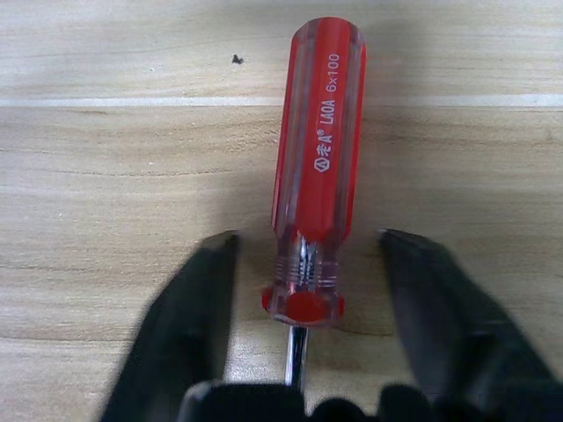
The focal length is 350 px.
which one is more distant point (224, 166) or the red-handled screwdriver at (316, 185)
Point (224, 166)

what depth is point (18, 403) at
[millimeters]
108 millimeters

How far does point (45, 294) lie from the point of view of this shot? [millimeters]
114 millimeters

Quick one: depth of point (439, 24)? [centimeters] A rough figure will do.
12 centimeters

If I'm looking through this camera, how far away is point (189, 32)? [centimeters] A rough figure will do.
13 centimeters

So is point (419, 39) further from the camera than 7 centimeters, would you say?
Yep

